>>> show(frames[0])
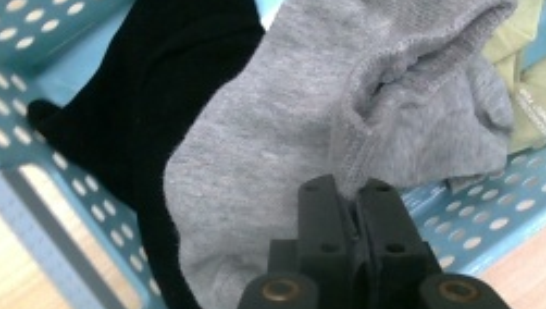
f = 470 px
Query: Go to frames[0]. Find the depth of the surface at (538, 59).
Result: The camera depth at the surface at (538, 59) is 27.0 centimetres.
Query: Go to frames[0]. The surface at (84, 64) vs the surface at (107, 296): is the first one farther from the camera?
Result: yes
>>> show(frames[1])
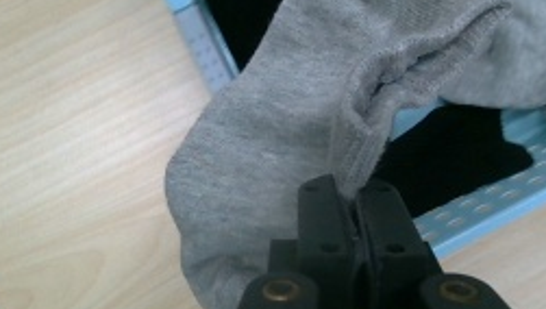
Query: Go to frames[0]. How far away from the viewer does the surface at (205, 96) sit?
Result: The distance between the camera and the surface at (205, 96) comes out to 24.9 centimetres.
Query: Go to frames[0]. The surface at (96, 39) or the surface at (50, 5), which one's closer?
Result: Between the surface at (50, 5) and the surface at (96, 39), the one that comes first in depth is the surface at (50, 5).
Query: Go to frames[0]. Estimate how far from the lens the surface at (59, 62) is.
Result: In camera coordinates, the surface at (59, 62) has a depth of 25.9 centimetres.
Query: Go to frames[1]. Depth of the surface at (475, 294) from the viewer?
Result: The distance between the camera and the surface at (475, 294) comes out to 6.7 centimetres.
